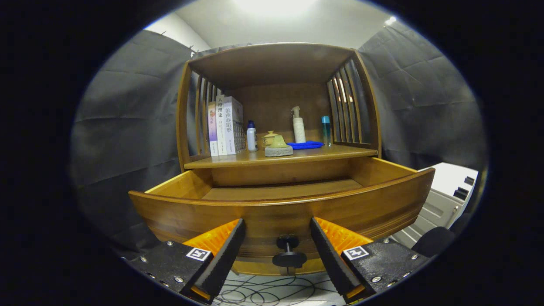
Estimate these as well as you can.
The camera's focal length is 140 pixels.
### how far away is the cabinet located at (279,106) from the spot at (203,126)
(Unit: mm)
It's about 362 millimetres.

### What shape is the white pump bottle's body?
Roughly cylindrical

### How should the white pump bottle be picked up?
Upright, by its body, not the pump

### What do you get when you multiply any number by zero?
Any number multiplied by zero gives zero.

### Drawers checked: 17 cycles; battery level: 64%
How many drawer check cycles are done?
17 cycles

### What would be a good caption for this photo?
Robot gripper facing a wooden cabinet

